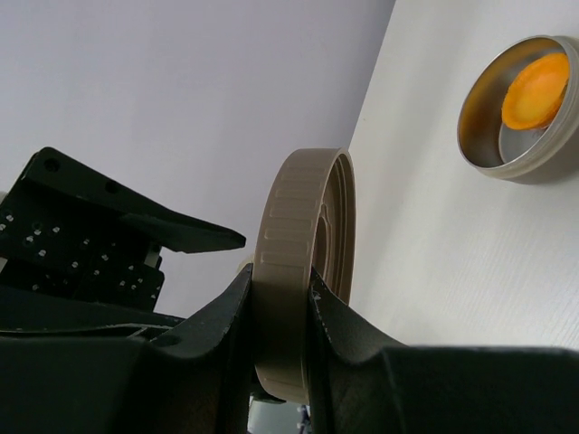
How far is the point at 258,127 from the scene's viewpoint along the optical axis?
0.776 m

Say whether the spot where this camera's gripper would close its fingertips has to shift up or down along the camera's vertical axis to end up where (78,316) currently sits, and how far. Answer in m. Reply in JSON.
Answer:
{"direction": "down", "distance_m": 0.026}

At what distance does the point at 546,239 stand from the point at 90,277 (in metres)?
0.340

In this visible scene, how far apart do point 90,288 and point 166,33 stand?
2.099 ft

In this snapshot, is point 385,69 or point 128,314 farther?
point 385,69

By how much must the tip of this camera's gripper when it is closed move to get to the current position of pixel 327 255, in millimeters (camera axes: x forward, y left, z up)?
(40, -24, 1)

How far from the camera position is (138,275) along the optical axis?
0.227 metres

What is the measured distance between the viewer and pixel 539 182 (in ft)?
0.971

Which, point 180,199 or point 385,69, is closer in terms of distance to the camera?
point 385,69

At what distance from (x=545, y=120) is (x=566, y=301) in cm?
14.1

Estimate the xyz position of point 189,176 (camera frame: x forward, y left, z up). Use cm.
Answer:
(78.7, 22.1, 9.6)

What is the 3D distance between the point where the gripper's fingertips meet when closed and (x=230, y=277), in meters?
0.767

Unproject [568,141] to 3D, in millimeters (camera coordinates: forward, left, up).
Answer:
(250, -199, 56)

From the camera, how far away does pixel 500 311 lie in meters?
0.318

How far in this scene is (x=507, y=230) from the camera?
1.076 ft

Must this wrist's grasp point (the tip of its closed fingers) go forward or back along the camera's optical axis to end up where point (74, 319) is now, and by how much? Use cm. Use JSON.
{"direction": "forward", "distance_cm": 1.9}

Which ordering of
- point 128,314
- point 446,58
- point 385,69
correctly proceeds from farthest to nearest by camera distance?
point 385,69 > point 446,58 > point 128,314

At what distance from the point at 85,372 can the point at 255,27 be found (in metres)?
0.790

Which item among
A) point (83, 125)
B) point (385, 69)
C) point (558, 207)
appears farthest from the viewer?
point (83, 125)

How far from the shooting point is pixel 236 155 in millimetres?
788

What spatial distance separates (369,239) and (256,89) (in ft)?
1.321

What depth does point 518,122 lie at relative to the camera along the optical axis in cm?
30.3

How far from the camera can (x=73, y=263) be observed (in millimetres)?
201

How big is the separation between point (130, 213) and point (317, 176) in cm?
12.0

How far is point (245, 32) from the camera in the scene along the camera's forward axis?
70.9 centimetres

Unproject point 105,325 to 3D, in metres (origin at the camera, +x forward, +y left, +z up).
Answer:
(0.168, 0.088, -0.051)

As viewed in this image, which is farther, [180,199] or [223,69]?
[180,199]
